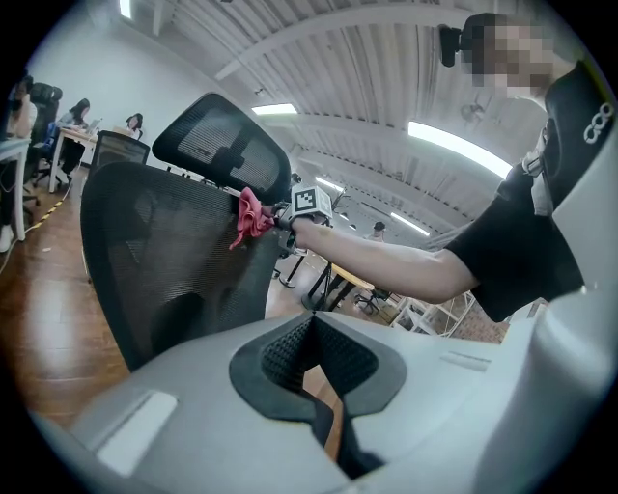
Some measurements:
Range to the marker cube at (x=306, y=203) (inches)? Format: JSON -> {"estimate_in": 12.5}
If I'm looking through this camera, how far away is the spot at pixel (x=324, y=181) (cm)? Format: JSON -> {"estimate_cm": 438.1}
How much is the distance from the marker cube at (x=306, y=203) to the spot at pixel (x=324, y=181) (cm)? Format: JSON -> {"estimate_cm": 448.5}
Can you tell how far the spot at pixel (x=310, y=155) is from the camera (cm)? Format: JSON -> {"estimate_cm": 398.5}
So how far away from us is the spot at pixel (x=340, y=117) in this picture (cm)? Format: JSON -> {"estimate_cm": 209.7}
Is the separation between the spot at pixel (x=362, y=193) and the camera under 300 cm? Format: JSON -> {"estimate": false}
